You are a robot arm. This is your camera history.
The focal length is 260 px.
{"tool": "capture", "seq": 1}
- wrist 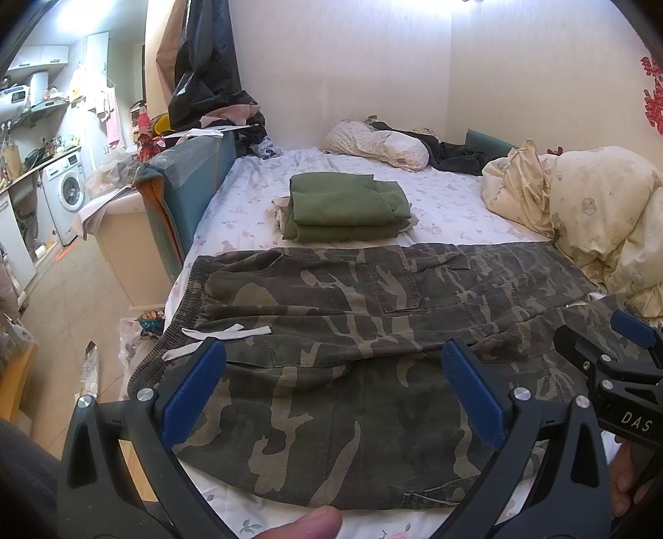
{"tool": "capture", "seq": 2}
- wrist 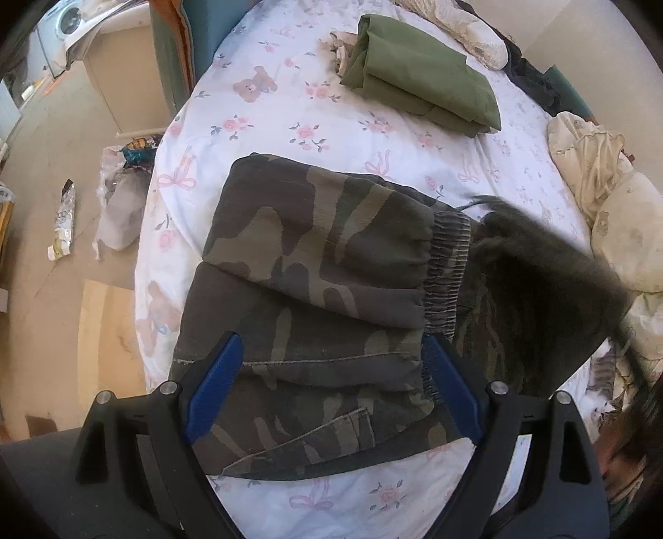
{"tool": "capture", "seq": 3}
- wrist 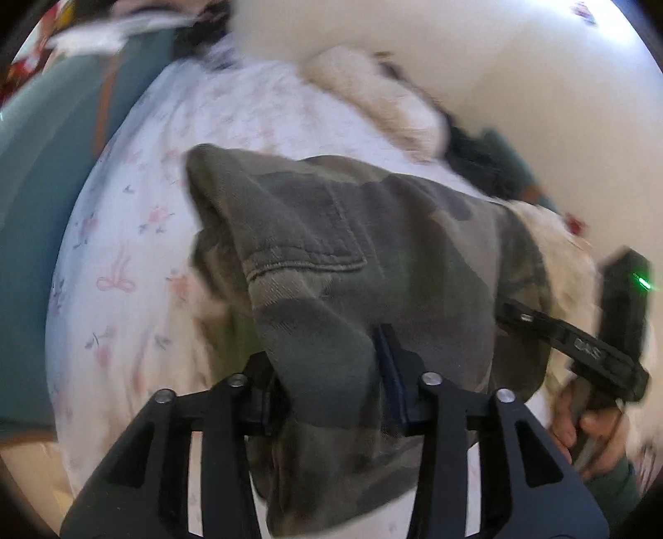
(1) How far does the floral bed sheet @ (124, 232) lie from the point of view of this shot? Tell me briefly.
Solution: Estimated at 0.24 meters.
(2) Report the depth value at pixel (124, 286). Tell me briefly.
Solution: Close to 0.22 meters.
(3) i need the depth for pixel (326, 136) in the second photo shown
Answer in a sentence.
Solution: Pixel (326, 136) in the second photo shown sits about 0.30 meters away.
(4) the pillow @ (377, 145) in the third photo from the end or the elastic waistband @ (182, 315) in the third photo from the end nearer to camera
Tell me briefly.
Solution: That would be the elastic waistband.
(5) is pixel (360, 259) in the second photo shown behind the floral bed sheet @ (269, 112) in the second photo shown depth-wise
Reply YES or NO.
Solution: NO.
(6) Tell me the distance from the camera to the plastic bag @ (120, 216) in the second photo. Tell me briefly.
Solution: About 0.51 meters.
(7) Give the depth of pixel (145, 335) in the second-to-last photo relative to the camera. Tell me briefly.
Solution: 0.18 meters from the camera.
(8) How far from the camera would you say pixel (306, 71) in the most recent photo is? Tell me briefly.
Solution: Maybe 0.75 meters.
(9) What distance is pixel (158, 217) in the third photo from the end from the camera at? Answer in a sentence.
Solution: Pixel (158, 217) in the third photo from the end sits about 0.39 meters away.
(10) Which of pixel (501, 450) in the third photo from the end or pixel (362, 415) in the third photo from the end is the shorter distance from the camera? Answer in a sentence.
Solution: Pixel (501, 450) in the third photo from the end is the nearer one.
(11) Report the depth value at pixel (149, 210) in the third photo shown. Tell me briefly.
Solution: Looks like 0.28 meters.
